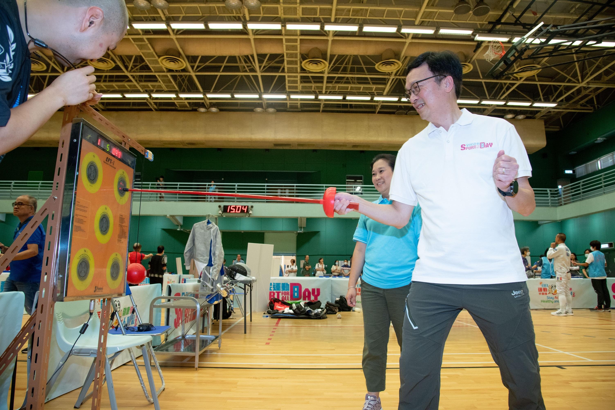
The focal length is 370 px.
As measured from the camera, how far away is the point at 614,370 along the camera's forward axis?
148 inches

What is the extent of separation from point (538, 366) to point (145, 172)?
20.5 metres

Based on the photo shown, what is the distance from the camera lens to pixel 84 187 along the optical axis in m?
1.83

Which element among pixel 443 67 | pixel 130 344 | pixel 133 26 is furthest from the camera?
pixel 133 26

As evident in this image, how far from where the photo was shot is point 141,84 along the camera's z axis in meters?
14.5

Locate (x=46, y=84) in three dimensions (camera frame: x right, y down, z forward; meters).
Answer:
(-10.51, -4.86, 14.77)

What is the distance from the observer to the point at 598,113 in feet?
51.7

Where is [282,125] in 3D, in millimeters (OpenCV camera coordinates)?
(-1132, -3589, 16578)

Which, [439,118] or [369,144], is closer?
[439,118]

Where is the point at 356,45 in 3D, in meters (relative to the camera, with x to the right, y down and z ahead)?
(1.61, -5.23, 11.98)

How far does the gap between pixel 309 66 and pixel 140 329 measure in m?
11.4

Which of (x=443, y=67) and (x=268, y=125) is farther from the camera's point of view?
(x=268, y=125)

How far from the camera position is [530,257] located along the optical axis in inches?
681

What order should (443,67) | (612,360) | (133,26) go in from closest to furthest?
(443,67) < (612,360) < (133,26)

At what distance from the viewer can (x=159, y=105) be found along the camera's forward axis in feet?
55.6

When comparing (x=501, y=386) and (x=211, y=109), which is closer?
(x=501, y=386)

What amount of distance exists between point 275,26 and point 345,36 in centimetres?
237

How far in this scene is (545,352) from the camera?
4.63m

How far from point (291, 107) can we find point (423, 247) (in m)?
16.1

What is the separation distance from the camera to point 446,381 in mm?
3387

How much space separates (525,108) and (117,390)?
56.4 ft

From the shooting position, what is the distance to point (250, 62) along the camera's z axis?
14.8m

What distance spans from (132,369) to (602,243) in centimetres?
1704
